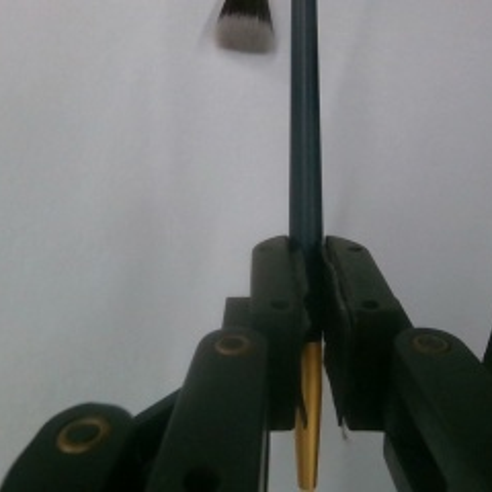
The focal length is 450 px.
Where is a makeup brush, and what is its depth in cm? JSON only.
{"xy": [244, 25], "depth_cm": 18.7}
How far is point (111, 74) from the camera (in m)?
0.193
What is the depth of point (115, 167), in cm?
18.5
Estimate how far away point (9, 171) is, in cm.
18.2
